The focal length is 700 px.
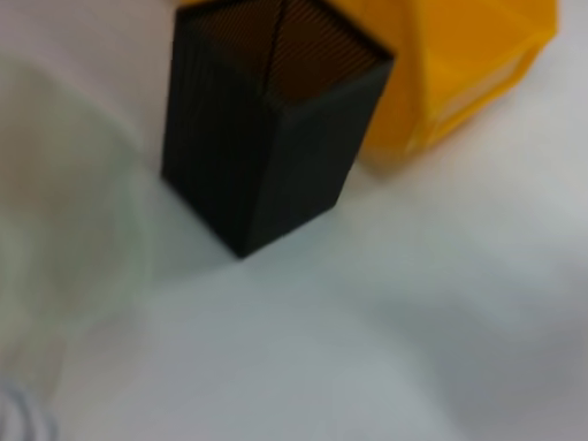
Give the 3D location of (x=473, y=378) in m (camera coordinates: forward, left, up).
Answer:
(0.343, -0.087, -0.076)

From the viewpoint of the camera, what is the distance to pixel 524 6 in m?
0.43

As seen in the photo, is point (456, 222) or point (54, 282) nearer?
point (54, 282)

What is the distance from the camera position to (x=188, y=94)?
314 millimetres

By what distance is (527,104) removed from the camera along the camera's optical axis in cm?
48.7

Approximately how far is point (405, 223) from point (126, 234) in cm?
16.3

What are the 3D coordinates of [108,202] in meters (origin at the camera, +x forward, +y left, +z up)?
(0.313, 0.083, 0.008)

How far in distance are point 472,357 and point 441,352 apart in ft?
0.05

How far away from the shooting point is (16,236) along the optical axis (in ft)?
1.09

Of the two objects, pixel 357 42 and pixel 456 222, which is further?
pixel 456 222

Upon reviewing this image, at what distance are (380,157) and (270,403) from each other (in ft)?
0.58

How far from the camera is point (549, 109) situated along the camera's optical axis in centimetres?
48.8

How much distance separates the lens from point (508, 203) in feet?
1.39

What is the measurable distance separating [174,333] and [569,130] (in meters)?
0.31

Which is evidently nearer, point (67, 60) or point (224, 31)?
point (224, 31)

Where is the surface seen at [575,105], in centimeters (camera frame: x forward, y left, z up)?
(49.9, -19.6, 8.0)

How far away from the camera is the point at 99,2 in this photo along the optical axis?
0.45 meters

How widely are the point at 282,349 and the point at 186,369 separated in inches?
1.80

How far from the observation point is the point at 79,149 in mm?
321

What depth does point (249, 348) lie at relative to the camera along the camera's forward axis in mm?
323

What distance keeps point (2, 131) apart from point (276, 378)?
17.4cm
